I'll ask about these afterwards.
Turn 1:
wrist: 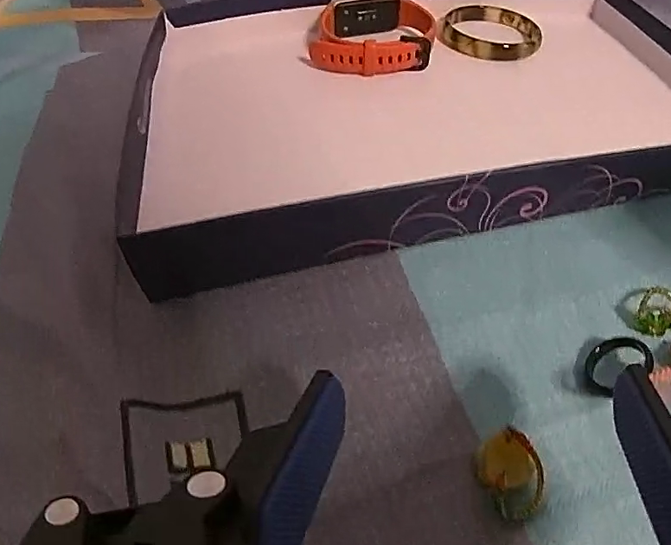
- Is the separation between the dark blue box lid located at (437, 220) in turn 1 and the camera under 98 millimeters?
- No
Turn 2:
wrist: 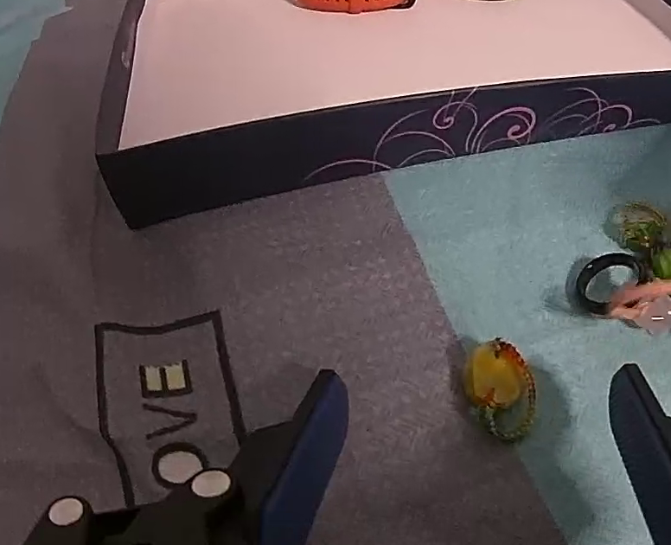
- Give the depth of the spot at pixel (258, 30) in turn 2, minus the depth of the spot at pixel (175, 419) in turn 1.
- 92 millimeters
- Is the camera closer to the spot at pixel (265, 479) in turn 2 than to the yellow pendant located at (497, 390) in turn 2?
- Yes
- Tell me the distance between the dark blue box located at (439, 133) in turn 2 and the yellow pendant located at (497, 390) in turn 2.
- Roughly 92 millimeters
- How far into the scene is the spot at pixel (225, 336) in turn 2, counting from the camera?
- Roughly 149 millimeters
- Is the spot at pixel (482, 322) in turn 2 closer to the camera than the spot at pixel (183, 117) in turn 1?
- Yes
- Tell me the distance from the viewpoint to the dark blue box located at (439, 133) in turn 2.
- Roughly 174 millimeters
